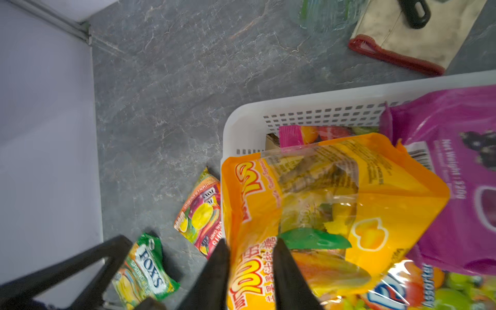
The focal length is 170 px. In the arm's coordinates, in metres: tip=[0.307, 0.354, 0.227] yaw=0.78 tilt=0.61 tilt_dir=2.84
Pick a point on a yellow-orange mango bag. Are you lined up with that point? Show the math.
Yellow-orange mango bag: pixel (362, 176)
Spot straight below the gripper: (249, 250)
Gap right in the picture ≈ 0.066 m
Gap up in the picture ≈ 0.037 m
Picture right, in the arm's axes = (cos(yaw), sin(yaw)) = (cos(0.78), sin(0.78)) = (0.711, 0.703)
Picture up, in the arm's axes = (-sin(yaw), cos(yaw)) = (-0.703, 0.711)
Move = gap right × picture right + gap up × picture up = 0.066 × (0.711, 0.703) + 0.037 × (-0.703, 0.711) = (0.021, 0.073) m
Goal = tip + move = (0.307, 0.354) + (0.021, 0.073) = (0.328, 0.427) m
Length of the move = √(0.021² + 0.073²) = 0.076 m
Lined up (within 0.02 m)? 0.076 ≥ 0.02, so no
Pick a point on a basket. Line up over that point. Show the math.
Basket: pixel (354, 107)
Spot straight below the gripper: (249, 250)
Gap right in the picture ≈ 0.078 m
Gap up in the picture ≈ 0.100 m
Picture right, in the arm's axes = (cos(yaw), sin(yaw)) = (cos(0.78), sin(0.78)) = (0.711, 0.703)
Picture up, in the arm's axes = (-sin(yaw), cos(yaw)) = (-0.703, 0.711)
Move = gap right × picture right + gap up × picture up = 0.078 × (0.711, 0.703) + 0.100 × (-0.703, 0.711) = (-0.015, 0.126) m
Goal = tip + move = (0.307, 0.354) + (-0.015, 0.126) = (0.292, 0.480) m
Length of the move = √((-0.015)² + 0.126²) = 0.127 m
Lined up to begin with (within 0.02 m)? 0.127 ≥ 0.02, so no
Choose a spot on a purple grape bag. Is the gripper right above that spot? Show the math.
Purple grape bag: pixel (443, 126)
Spot straight below the gripper: (249, 250)
Gap right in the picture ≈ 0.133 m
Gap up in the picture ≈ 0.072 m
Picture right, in the arm's axes = (cos(yaw), sin(yaw)) = (cos(0.78), sin(0.78)) = (0.711, 0.703)
Picture up, in the arm's axes = (-sin(yaw), cos(yaw)) = (-0.703, 0.711)
Move = gap right × picture right + gap up × picture up = 0.133 × (0.711, 0.703) + 0.072 × (-0.703, 0.711) = (0.044, 0.145) m
Goal = tip + move = (0.307, 0.354) + (0.044, 0.145) = (0.351, 0.499) m
Length of the move = √(0.044² + 0.145²) = 0.152 m
Lined up (within 0.02 m)? 0.152 ≥ 0.02, so no
